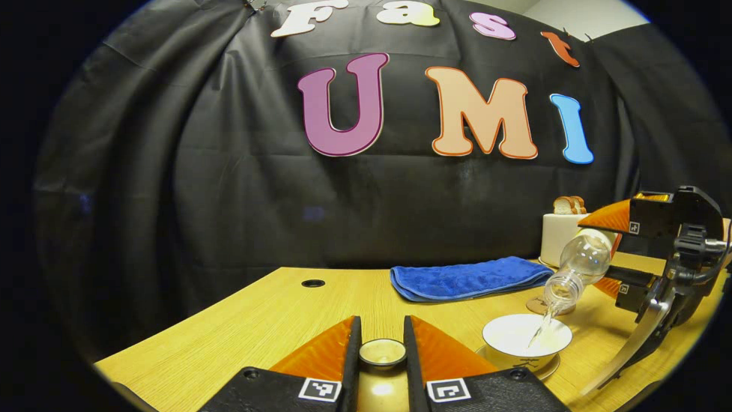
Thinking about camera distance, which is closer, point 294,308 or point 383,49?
point 294,308

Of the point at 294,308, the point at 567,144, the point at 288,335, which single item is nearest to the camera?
the point at 288,335

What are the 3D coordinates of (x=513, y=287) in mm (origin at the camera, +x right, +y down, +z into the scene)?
(284, 178, 376)

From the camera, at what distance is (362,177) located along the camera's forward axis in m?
0.629

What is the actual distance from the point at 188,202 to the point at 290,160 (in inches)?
13.74

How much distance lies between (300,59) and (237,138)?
1.169ft

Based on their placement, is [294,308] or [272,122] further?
[272,122]

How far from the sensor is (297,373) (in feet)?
0.251

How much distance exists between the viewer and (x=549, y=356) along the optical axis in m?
0.111

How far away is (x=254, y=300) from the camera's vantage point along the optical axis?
1.272ft

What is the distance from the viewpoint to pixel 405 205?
24.55 inches

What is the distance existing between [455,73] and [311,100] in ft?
1.442

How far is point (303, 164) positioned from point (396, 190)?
0.267 metres

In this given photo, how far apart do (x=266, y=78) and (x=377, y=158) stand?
0.492 m

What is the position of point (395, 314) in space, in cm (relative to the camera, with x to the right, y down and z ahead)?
(4.6, 19.7, 34.4)

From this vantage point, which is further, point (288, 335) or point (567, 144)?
point (567, 144)

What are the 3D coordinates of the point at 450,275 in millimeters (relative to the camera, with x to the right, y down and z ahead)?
(174, 162, 455)

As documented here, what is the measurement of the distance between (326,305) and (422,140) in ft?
1.636

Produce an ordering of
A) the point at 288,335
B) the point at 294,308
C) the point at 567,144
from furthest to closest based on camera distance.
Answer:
the point at 567,144 > the point at 294,308 > the point at 288,335

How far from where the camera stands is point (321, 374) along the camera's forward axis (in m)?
0.078

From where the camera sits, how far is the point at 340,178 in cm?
63.6

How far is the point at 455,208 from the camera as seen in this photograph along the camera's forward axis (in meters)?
0.610

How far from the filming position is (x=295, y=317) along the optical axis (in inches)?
12.98
